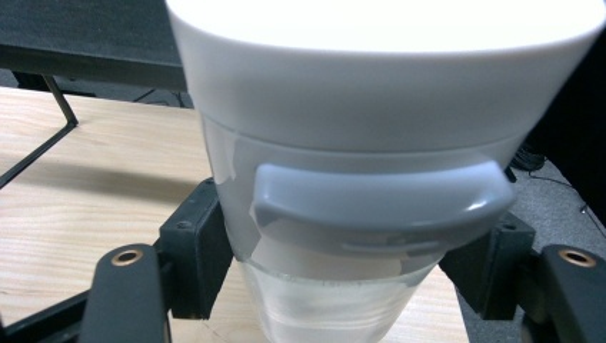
### How much distance separates the camera from the surface at (47, 109)? Answer in a sentence.
The surface at (47, 109) appears at a camera distance of 435mm.

### how far away is the surface at (36, 225) from the camera in this shot
Answer in a sentence.
The picture puts the surface at (36, 225) at a depth of 295mm.

### From where this photo was taken, how far away is the surface at (30, 173)? Answer in a sentence.
From the lens, the surface at (30, 173) is about 344mm away.

### camera to the surface at (119, 202) distance pls
Answer in a sentence.
The camera is separated from the surface at (119, 202) by 322mm.

### Where along the depth axis is the surface at (599, 236), counting from the camera? Answer in a sentence.
The camera sees the surface at (599, 236) at a depth of 1027mm.

### How far are the surface at (119, 202) and the surface at (86, 145) from each other? Answer in a sentence.
Taking depth into account, the surface at (119, 202) and the surface at (86, 145) are 122mm apart.

### Estimate the real-world distance between the surface at (599, 236) and the surface at (30, 173). Answer in a sentence.
The actual distance between the surface at (599, 236) and the surface at (30, 173) is close to 1476mm.

